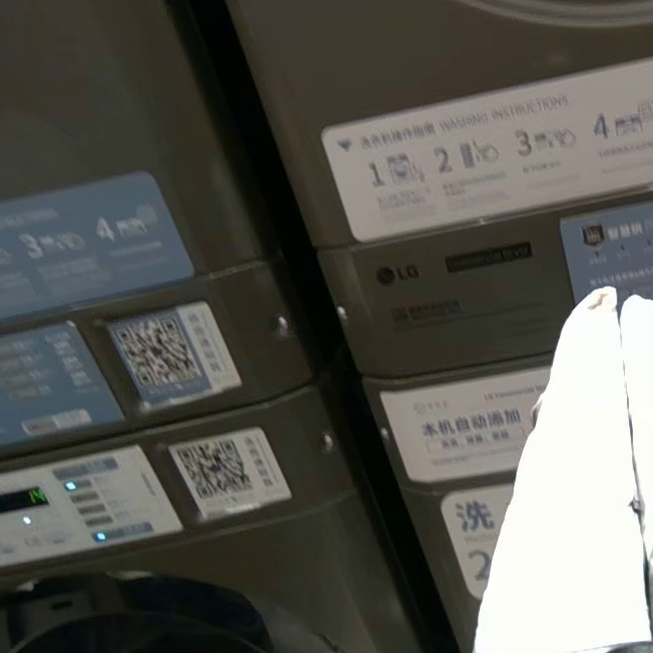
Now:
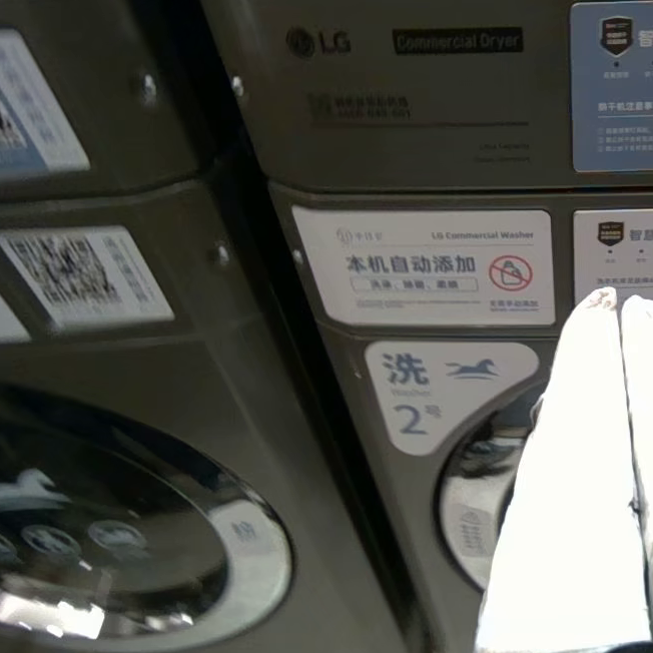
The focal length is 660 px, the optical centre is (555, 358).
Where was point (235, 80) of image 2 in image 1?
[340, 309]
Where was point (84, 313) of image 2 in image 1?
[224, 503]
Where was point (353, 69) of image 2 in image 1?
[420, 287]
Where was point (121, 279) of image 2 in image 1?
[254, 470]
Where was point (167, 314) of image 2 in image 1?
[286, 495]
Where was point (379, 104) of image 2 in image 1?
[439, 307]
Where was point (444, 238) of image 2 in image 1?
[493, 398]
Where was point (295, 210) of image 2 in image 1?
[383, 395]
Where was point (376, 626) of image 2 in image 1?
out of view
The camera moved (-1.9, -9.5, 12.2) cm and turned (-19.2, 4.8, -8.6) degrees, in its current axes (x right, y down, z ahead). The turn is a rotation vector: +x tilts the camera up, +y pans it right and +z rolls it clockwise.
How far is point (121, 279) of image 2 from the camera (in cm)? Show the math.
Match in image 1: (254, 470)
Lens distortion: small
Corrected for the turn = (254, 470) rotated by (19.2, -4.8, 8.6) degrees = (183, 194)
Disparity in y = 194 - 279 = -85 px
Pixels from centre = 194 - 358 = -164 px
Depth = (focal length * move down - pixels from centre * move ahead) / disparity = (660 * (-9.5) - (-164) * 12.2) / (-85) = (-6270 - (-2000.8)) / (-85) = -4269.2 / (-85) = 50.2 cm
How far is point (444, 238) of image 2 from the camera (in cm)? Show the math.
Match in image 1: (493, 398)
Lens distortion: small
Corrected for the turn = (493, 398) rotated by (19.2, -4.8, 8.6) degrees = (444, 157)
Disparity in y = 157 - 238 = -81 px
Pixels from centre = 157 - 358 = -201 px
Depth = (focal length * move down - pixels from centre * move ahead) / disparity = (660 * (-9.5) - (-201) * 12.2) / (-81) = (-6270 - (-2452.2)) / (-81) = -3817.8 / (-81) = 47.1 cm
